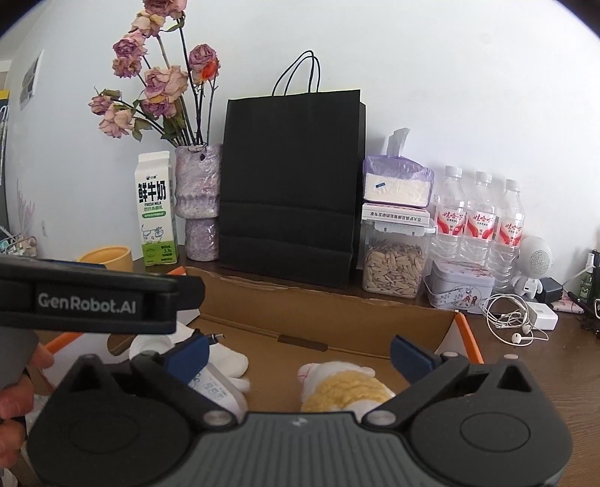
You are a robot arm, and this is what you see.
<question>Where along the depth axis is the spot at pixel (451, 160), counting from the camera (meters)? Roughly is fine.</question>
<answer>0.44m.</answer>
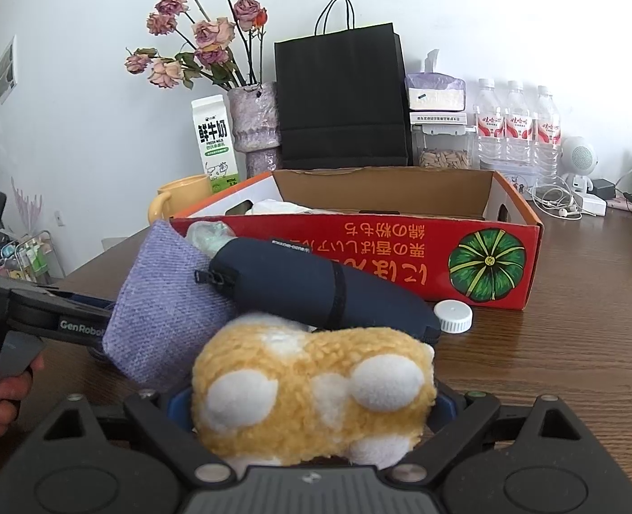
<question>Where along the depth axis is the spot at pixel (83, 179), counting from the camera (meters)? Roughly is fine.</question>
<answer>1.12m.</answer>
